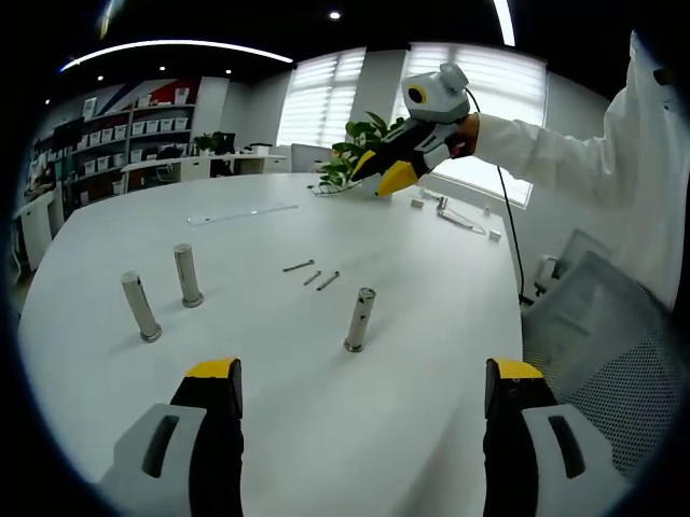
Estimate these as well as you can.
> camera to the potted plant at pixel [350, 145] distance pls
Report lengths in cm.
78.0
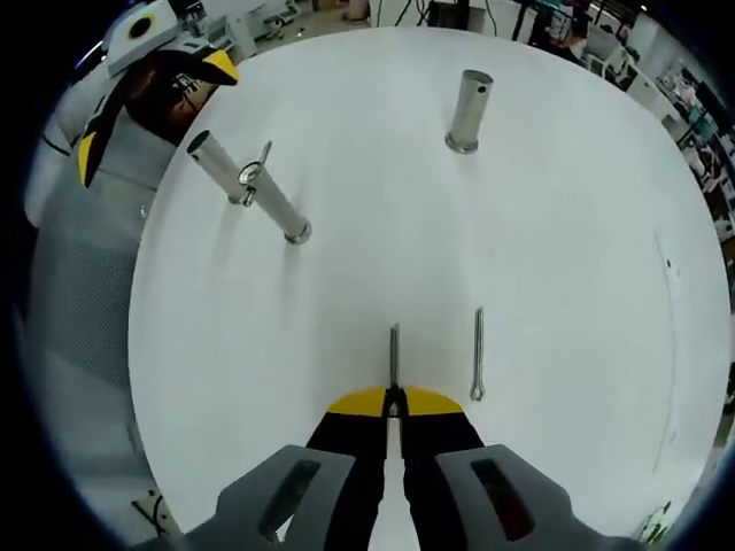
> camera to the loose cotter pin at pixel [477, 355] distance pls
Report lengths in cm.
12.3
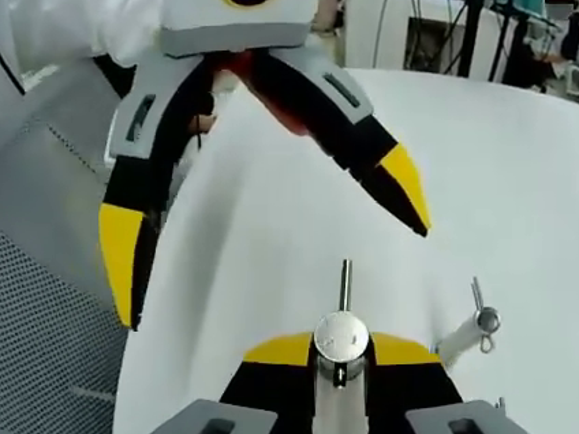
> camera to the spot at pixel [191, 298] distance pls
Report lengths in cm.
19.6
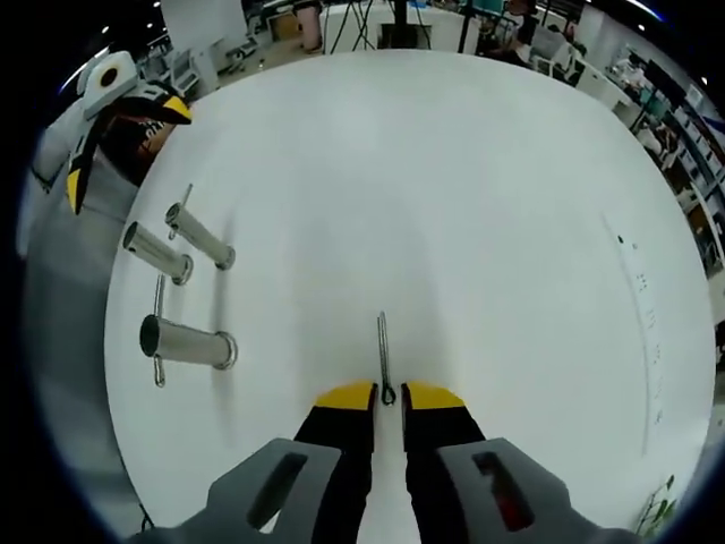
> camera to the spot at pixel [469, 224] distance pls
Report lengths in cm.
15.8
